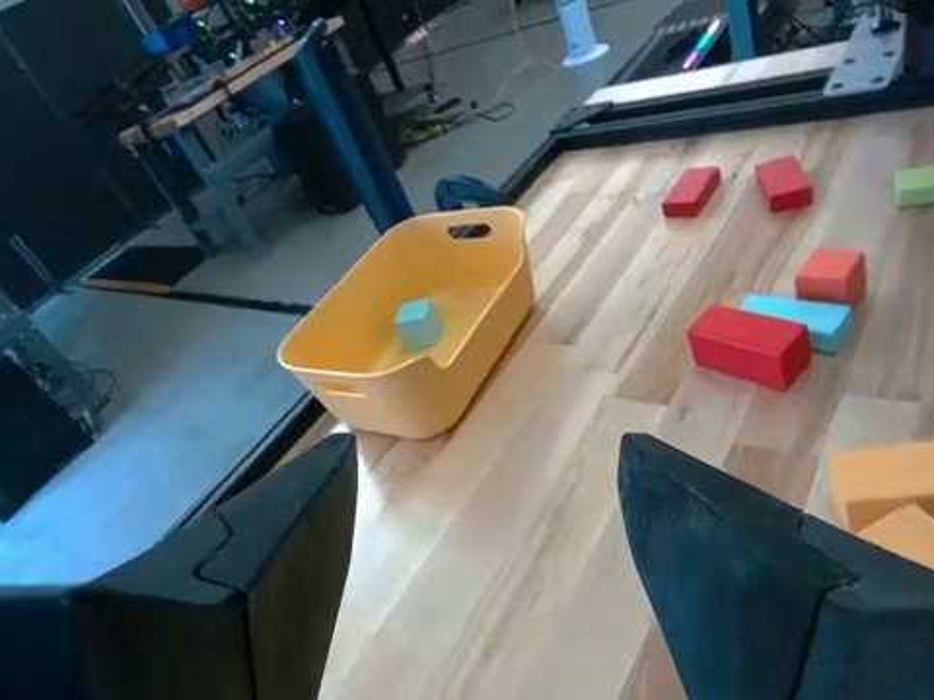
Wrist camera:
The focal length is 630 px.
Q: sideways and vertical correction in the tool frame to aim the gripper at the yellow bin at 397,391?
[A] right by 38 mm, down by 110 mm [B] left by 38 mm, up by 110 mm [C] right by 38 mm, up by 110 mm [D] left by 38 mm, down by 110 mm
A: [D]
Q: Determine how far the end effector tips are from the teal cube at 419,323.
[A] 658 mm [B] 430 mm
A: [B]
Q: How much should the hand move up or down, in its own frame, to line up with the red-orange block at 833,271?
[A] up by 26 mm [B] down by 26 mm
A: [B]
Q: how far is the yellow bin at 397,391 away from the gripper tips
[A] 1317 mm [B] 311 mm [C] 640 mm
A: [B]
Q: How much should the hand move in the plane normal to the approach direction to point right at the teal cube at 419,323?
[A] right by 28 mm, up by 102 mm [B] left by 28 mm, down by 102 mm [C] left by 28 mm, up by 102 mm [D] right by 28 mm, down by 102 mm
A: [B]
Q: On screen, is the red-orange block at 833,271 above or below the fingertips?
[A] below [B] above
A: [B]
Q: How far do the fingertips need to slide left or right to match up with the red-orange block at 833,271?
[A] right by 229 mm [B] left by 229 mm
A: [A]
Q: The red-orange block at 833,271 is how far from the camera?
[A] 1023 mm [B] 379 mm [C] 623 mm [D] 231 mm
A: [B]
